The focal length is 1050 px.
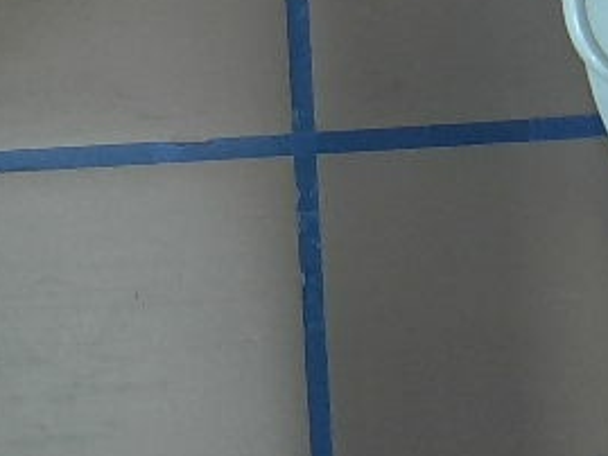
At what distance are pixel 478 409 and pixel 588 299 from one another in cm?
6.8

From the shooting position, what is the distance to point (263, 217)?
46.3cm

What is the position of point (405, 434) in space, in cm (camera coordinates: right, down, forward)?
(4.4, 9.0, 48.2)

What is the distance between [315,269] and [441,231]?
5.7cm

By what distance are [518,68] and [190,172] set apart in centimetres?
14.8

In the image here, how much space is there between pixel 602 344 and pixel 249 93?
0.612 ft

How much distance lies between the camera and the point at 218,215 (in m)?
0.462

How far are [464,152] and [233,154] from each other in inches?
3.91

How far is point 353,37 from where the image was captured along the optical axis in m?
0.451

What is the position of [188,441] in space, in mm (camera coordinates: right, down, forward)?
(-52, 95, 478)

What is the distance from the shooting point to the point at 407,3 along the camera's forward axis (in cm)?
45.0

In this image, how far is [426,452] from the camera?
48.4cm

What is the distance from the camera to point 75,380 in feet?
1.547

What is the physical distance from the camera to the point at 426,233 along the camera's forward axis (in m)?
0.467

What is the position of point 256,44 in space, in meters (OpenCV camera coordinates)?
(-0.020, -0.080, 0.450)

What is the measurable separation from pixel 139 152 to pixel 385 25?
120 millimetres

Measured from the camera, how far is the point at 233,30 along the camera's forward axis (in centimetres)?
44.8

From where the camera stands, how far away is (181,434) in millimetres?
478
